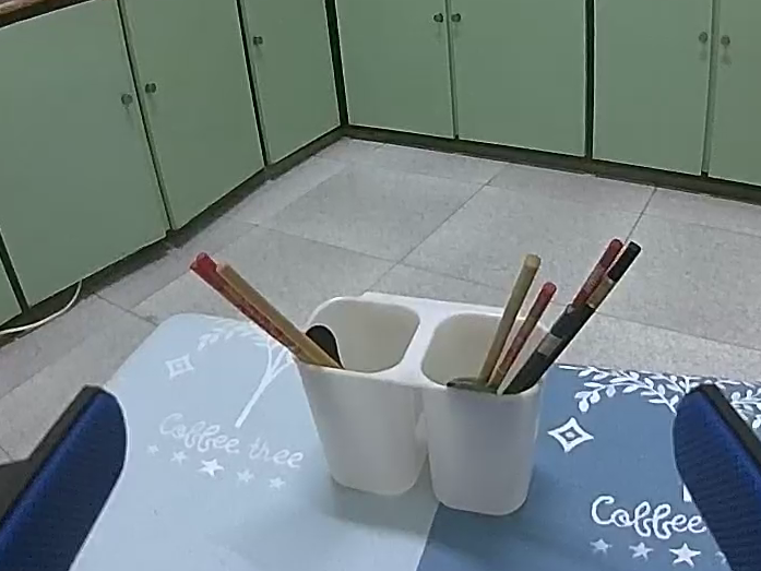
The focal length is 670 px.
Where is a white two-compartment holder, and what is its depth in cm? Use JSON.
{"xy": [389, 413], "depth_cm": 38.9}
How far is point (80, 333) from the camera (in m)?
1.50
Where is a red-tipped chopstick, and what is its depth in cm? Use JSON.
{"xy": [220, 275], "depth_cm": 33.6}
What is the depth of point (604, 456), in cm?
44.3
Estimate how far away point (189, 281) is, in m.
1.69
